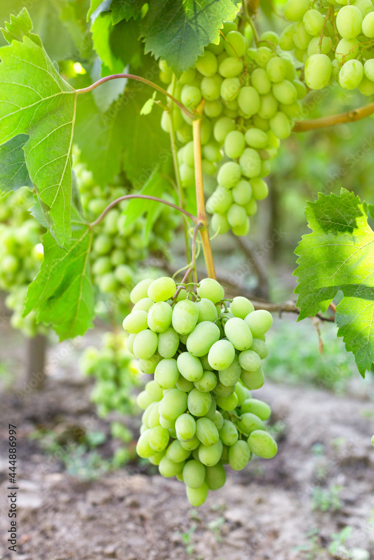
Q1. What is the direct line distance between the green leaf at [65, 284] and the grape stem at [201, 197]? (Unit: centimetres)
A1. 18.3 cm.

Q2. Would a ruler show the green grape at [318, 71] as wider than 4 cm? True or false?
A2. False.

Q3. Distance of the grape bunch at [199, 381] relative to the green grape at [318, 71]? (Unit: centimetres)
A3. 29.6 cm.

